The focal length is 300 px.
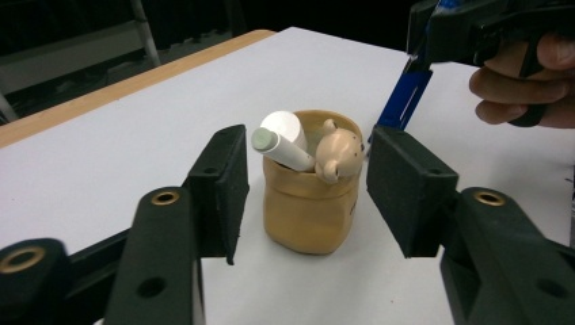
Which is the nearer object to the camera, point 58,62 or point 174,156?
point 174,156

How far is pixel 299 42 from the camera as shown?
1.824 ft

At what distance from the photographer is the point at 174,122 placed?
363 millimetres

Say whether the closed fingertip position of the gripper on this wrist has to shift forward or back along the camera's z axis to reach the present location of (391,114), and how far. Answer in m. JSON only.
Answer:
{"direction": "forward", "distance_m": 0.056}

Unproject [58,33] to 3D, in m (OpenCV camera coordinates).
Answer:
(-1.296, -0.736, 1.656)

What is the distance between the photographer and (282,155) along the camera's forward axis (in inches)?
5.82

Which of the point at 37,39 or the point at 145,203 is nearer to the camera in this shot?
the point at 145,203

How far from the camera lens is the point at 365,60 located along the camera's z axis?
49.0 cm

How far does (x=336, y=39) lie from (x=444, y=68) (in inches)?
7.97

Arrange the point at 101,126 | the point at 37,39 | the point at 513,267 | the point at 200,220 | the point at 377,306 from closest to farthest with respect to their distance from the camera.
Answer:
the point at 513,267, the point at 200,220, the point at 377,306, the point at 101,126, the point at 37,39

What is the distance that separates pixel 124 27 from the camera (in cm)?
157.9

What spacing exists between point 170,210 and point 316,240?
0.501ft

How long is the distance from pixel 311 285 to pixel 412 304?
68 mm

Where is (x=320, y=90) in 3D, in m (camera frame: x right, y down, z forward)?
(0.047, -0.103, 0.417)

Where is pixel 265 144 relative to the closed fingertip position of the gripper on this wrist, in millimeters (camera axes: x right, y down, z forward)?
(-15, -4, 24)

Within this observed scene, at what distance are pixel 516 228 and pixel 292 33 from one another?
60.5 centimetres

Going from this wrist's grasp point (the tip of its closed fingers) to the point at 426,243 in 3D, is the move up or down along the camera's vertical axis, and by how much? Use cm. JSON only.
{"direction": "down", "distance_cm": 2.8}

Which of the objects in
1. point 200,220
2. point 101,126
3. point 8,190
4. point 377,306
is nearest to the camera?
point 200,220

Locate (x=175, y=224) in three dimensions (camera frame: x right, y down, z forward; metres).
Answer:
(-0.024, 0.013, 0.064)

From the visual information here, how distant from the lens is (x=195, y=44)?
7.654 feet

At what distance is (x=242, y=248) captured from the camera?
228 millimetres

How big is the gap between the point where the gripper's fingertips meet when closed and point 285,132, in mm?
64

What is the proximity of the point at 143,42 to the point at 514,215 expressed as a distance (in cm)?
192.1

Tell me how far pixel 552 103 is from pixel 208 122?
1.070 feet

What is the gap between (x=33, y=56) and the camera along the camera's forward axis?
4.421 ft

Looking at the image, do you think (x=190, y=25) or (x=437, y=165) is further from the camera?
(x=190, y=25)

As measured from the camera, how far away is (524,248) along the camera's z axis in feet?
0.195
